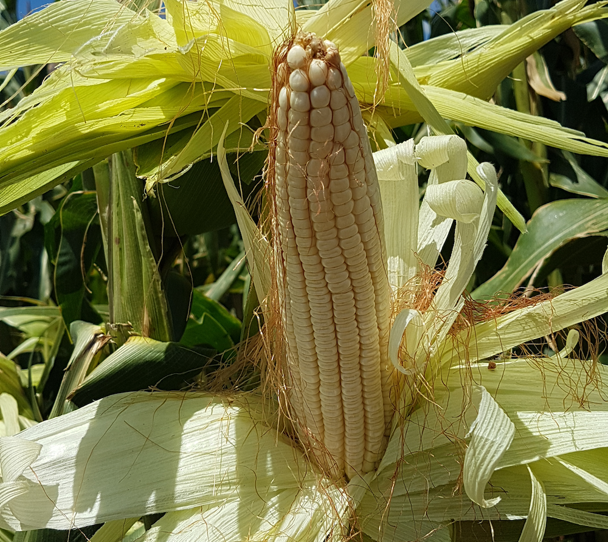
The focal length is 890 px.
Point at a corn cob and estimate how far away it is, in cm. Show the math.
Pixel: (329, 259)
Edge pixels: (308, 34), (351, 474)
Apparent size = sqrt((351 - 308)^2 + (474 - 34)^2) = 442 px
Actual size ≈ 19.0 cm
Depth = focal length * actual size / apparent size = 890 * 19.0 / 442 = 38.3 cm
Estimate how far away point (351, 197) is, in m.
0.37
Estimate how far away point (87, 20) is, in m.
0.41
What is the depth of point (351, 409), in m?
0.41
